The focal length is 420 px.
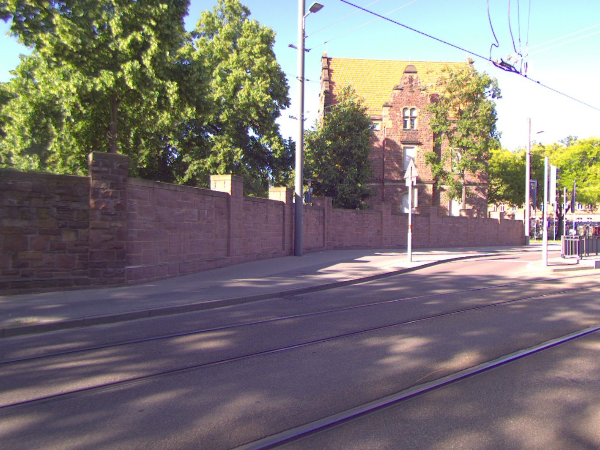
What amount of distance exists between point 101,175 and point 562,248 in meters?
18.6

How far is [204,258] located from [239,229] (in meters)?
1.96

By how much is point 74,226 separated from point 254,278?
4058 millimetres

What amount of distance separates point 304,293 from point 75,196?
17.1ft

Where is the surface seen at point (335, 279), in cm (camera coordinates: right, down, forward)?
(92, 136, 1082)

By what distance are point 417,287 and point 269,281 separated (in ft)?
11.8

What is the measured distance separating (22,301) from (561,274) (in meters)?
14.8

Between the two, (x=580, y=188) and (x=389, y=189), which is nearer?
(x=389, y=189)

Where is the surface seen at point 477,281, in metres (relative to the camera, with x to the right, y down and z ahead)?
(4.93, 1.50, 11.53)

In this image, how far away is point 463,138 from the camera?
1455 inches

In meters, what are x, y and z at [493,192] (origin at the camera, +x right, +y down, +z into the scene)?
(29.09, -4.68, 62.38)

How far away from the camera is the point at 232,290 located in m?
8.64

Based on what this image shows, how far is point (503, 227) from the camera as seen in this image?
3468cm

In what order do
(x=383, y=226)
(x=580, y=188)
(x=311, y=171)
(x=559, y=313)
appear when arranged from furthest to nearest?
(x=580, y=188)
(x=311, y=171)
(x=383, y=226)
(x=559, y=313)

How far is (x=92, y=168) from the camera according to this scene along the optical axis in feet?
28.7

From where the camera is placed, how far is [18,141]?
1445 centimetres

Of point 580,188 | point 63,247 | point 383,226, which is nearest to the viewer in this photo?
point 63,247

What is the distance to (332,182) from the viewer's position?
1026 inches

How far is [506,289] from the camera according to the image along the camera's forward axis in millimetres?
10015

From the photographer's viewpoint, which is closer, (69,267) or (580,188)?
(69,267)

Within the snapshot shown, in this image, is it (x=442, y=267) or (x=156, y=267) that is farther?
(x=442, y=267)

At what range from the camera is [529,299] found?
883 cm

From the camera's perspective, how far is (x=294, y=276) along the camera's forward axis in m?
10.7
